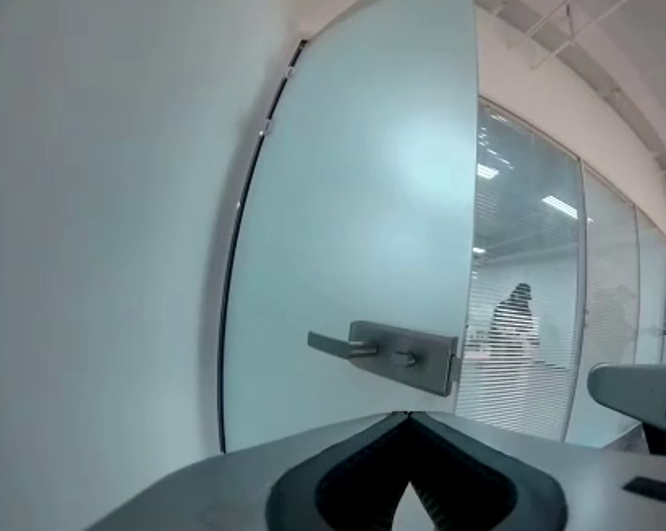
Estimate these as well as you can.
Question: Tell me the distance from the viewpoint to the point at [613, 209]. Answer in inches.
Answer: About 45.9 in

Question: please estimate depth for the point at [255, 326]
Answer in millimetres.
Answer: About 722 mm

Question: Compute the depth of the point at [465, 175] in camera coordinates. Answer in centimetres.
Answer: About 28.7 cm

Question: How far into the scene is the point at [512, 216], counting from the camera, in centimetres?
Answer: About 105.6 cm

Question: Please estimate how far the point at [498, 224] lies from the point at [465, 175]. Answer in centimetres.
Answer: About 99.4 cm

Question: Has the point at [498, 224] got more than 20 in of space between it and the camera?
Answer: Yep

